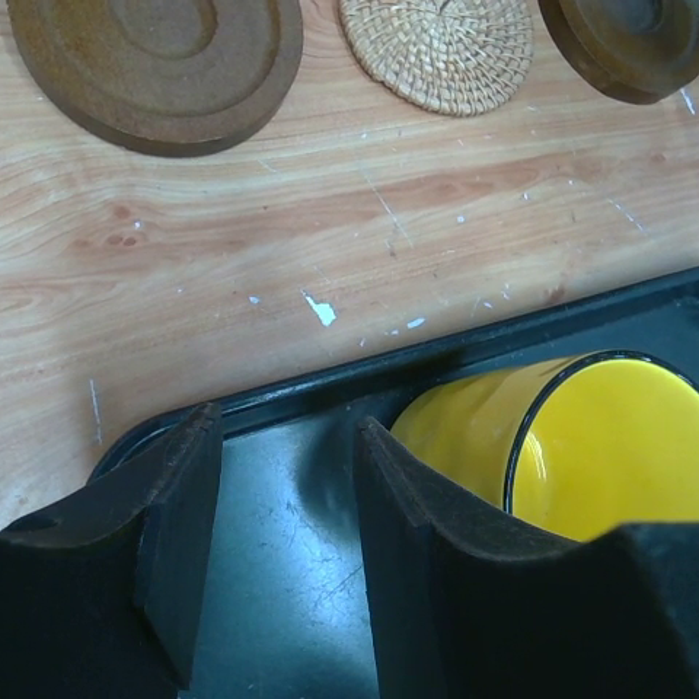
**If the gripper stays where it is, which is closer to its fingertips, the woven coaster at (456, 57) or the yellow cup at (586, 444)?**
the yellow cup

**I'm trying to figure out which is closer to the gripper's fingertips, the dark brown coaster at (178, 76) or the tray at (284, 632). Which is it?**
the tray

